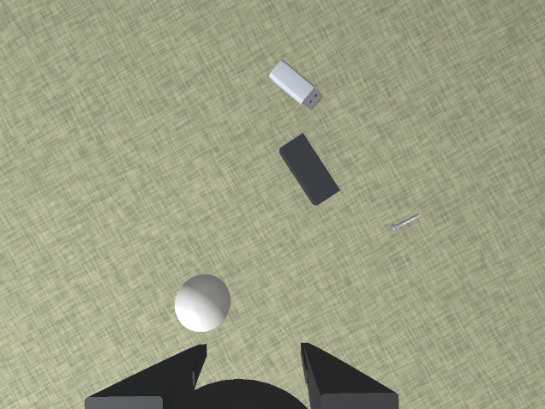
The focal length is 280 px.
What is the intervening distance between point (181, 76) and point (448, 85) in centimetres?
21.3

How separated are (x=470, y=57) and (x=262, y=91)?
0.168 meters

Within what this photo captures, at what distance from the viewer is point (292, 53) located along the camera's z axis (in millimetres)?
219

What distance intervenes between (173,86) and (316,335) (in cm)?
23.1

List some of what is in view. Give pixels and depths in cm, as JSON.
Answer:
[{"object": "block", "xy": [308, 170], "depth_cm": 20.0}, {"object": "plug", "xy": [296, 85], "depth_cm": 21.2}, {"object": "bolt", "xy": [403, 222], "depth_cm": 21.7}, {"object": "ball", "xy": [202, 303], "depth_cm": 18.4}]

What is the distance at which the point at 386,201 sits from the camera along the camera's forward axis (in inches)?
8.70

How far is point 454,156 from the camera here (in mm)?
220

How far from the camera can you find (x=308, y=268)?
8.73 inches

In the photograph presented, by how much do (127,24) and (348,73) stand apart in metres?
0.180

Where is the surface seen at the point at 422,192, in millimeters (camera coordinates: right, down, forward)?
(120, -10, 221)

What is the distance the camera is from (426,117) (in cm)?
22.0

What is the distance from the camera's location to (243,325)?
223mm

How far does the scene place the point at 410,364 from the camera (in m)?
0.223

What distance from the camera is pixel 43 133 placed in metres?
0.220

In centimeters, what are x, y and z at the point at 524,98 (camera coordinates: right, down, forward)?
(20.1, -8.5, 22.0)
